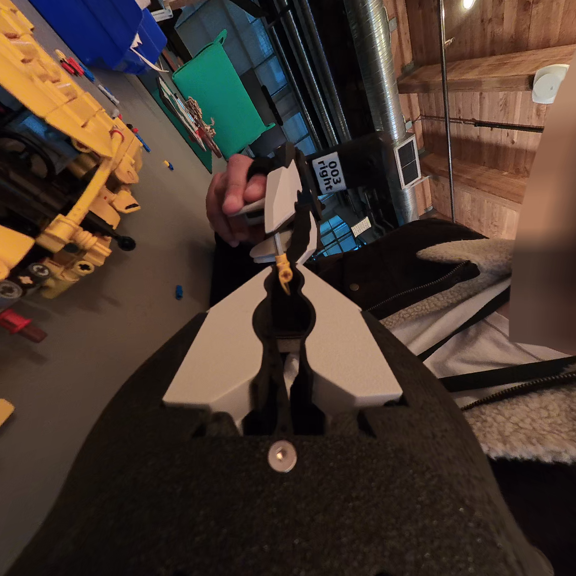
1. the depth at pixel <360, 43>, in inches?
113.0
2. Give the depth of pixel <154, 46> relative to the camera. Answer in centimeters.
44.5
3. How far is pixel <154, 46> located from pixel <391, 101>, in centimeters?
373.0
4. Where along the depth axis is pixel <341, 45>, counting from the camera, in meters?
4.155
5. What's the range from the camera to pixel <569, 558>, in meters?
0.157
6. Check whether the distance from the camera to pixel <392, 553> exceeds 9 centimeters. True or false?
False.
